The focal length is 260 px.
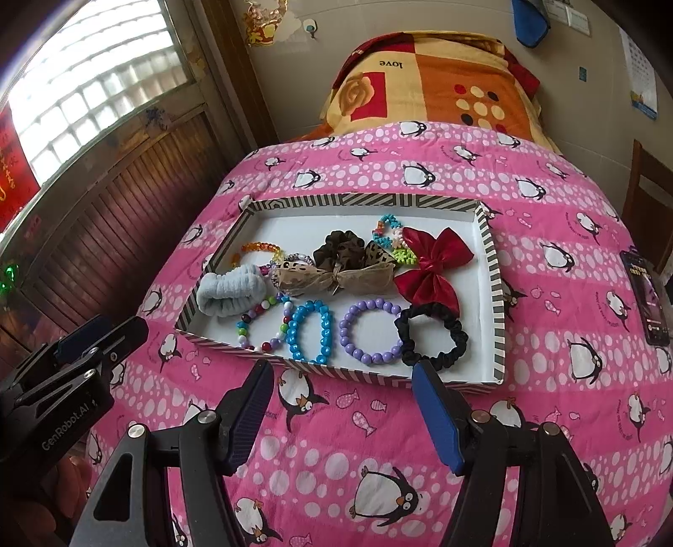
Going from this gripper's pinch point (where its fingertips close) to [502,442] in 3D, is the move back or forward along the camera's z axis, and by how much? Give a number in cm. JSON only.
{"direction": "back", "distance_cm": 7.0}

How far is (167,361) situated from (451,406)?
1.060ft

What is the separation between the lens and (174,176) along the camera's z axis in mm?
486

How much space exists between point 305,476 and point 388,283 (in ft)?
0.627

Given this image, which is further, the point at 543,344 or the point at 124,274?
the point at 124,274

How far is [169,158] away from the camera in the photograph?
454 mm

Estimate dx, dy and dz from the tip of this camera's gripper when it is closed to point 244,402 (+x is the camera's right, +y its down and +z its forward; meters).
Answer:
(-0.035, 0.001, -0.046)

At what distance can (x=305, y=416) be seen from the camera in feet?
0.689

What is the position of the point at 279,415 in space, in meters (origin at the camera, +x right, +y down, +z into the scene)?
(-0.053, 0.106, 0.214)

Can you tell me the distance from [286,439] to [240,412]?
148mm

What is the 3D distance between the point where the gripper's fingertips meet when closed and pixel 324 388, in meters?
0.104

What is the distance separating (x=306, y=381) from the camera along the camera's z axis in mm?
229

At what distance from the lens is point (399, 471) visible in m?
0.168

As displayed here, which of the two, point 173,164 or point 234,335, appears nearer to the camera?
point 234,335

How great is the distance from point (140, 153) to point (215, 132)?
263mm

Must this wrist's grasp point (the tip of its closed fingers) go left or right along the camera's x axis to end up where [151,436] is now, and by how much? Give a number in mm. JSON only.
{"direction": "left", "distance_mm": 65}

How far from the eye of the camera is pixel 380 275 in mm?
243

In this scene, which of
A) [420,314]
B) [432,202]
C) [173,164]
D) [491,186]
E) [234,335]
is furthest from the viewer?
[173,164]

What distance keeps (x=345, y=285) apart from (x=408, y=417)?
0.136 metres

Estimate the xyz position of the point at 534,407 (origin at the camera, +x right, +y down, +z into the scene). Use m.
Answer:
(0.173, 0.096, 0.166)

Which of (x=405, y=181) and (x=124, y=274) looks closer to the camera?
(x=405, y=181)

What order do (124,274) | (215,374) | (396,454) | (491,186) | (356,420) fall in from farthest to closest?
(124,274) → (491,186) → (215,374) → (356,420) → (396,454)

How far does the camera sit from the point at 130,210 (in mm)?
392

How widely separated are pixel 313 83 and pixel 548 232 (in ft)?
2.447

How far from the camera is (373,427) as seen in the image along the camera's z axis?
194mm

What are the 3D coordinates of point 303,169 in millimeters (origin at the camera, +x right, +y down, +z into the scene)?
(-67, -246, 447)

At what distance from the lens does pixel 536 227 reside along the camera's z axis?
275 mm
